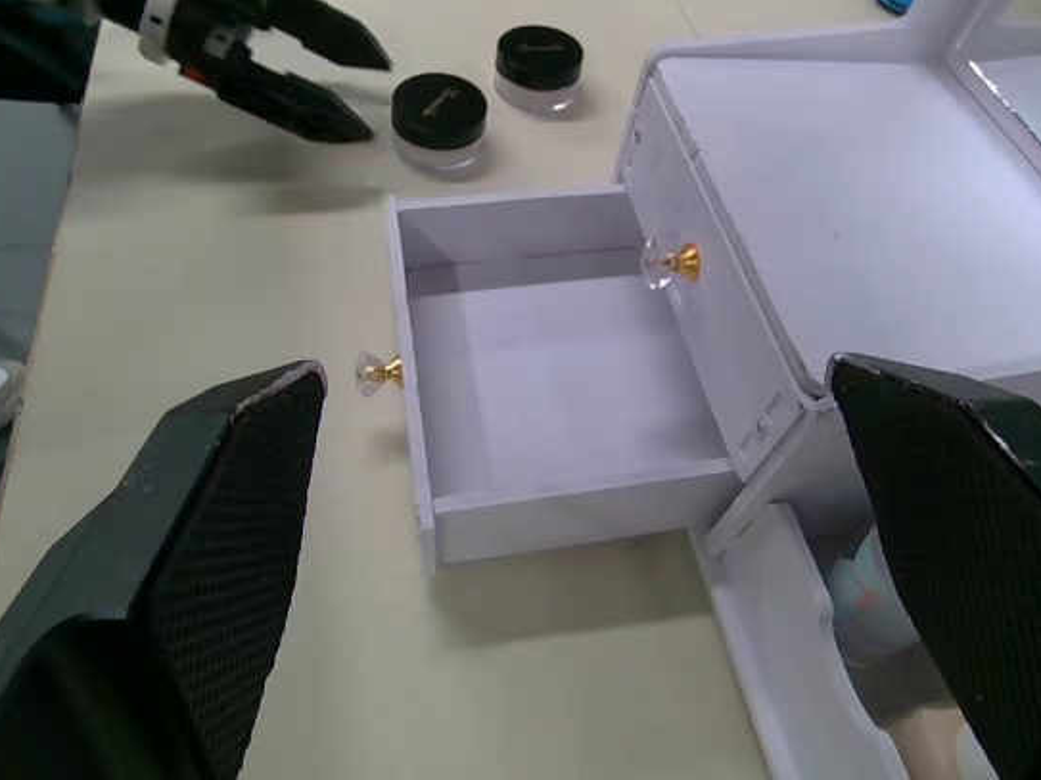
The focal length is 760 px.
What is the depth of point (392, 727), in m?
0.246
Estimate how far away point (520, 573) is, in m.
0.283
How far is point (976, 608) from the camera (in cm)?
7.3
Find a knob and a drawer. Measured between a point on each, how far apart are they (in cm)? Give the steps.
Knob: at (658, 263), depth ≈ 26.4 cm
Drawer: at (560, 420), depth ≈ 32.0 cm
Offset in the image plane ≈ 7.0 cm
Depth offset = 32.0 - 26.4 = 5.6 cm
Straight-line distance = √(offset in the image plane² + depth offset²) = √(7.0² + 5.6²) = 9.0 cm
